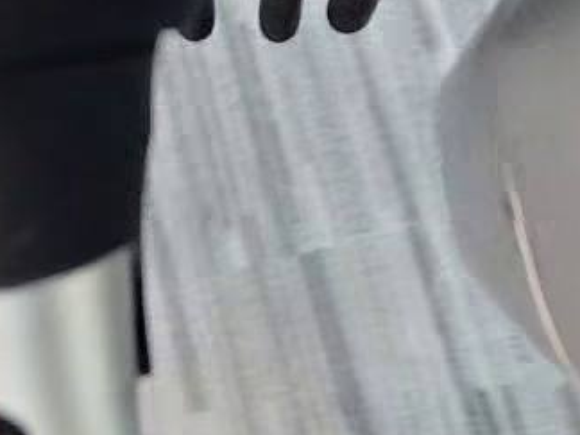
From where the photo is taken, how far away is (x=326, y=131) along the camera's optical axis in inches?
22.04

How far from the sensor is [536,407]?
0.512m

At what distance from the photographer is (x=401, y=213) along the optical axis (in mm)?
541

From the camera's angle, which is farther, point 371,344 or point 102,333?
point 371,344

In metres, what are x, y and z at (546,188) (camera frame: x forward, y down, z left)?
(0.168, -0.009, -0.072)

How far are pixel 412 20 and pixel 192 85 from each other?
24.3 centimetres

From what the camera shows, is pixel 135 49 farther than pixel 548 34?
No

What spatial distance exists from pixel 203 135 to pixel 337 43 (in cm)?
17.5

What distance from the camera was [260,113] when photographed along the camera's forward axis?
1.897 feet

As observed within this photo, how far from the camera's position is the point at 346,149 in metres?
0.555

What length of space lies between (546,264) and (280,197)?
0.401m

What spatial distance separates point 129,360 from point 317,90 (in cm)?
52.4

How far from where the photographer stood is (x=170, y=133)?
60.7 centimetres

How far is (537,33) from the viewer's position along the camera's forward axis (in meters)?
0.154

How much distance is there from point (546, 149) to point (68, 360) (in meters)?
0.147

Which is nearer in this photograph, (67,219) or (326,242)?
(67,219)

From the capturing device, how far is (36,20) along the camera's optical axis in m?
0.040

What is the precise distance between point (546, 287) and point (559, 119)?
5.6 centimetres

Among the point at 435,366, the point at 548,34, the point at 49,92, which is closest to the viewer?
the point at 49,92

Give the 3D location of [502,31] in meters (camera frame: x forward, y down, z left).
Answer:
(0.176, -0.059, -0.066)

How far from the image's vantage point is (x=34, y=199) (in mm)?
47

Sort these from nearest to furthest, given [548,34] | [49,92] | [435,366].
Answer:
[49,92], [548,34], [435,366]

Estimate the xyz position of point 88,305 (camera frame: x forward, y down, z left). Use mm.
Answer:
(55, 9, 21)
